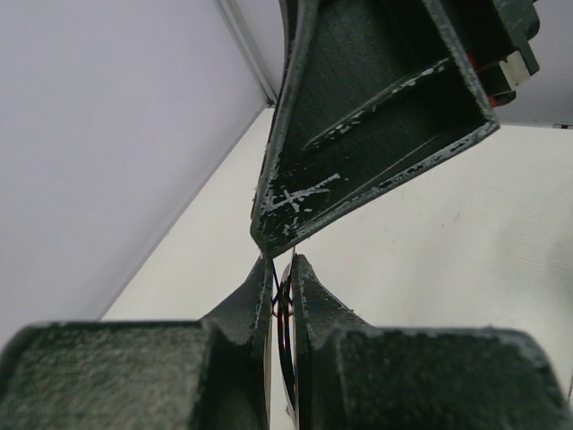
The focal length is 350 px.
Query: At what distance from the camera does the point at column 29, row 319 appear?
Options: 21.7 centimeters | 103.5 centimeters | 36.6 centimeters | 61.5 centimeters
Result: 61.5 centimeters
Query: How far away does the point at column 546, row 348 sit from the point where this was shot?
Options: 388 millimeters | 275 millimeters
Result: 388 millimeters
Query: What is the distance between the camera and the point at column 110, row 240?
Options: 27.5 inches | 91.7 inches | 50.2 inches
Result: 27.5 inches
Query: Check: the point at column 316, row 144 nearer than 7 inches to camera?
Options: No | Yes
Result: Yes
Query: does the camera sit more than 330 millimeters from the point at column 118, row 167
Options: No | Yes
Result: Yes
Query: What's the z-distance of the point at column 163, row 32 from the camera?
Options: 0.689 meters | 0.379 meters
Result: 0.689 meters
